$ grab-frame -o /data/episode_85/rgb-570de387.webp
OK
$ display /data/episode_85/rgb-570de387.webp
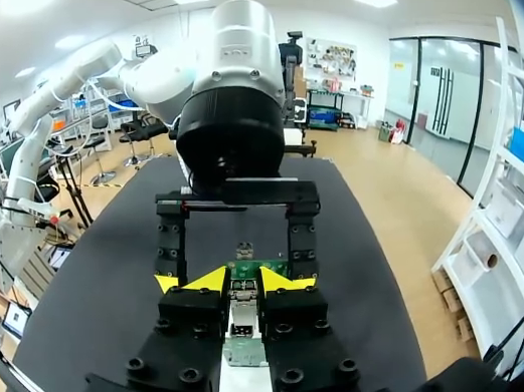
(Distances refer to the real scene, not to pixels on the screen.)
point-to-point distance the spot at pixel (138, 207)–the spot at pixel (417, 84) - 4.613 metres
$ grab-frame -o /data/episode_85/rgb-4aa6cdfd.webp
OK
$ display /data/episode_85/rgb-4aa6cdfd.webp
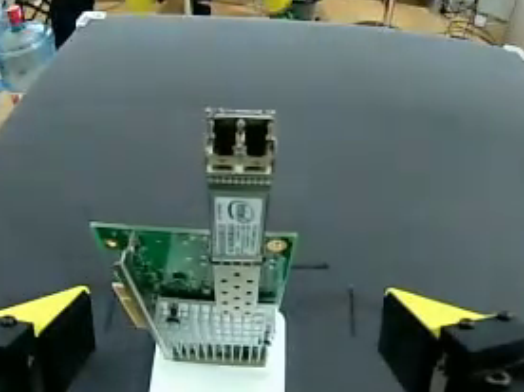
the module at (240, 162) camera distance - 0.108 metres
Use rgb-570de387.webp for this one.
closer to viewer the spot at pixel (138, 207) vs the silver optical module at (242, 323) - The silver optical module at (242, 323)
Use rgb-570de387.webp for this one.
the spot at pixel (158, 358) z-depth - 0.047 metres
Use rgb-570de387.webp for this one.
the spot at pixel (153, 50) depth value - 3.079 metres
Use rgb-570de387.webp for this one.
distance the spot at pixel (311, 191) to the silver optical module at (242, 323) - 0.108 metres
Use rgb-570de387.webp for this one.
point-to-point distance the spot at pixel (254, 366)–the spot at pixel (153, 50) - 4.751 metres
